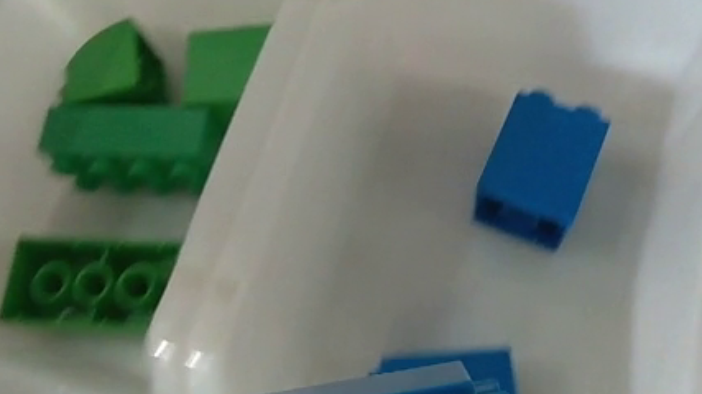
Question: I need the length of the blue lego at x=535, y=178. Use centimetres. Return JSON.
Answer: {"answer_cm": 4.6}

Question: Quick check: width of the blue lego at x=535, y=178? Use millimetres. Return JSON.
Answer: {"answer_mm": 32}

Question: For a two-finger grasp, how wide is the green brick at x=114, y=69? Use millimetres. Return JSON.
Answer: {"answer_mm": 33}

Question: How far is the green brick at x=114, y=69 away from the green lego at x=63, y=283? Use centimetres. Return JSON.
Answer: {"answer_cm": 8.1}

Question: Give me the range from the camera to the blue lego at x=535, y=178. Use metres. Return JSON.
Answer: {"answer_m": 0.203}

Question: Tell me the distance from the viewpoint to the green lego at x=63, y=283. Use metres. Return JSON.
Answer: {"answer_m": 0.229}

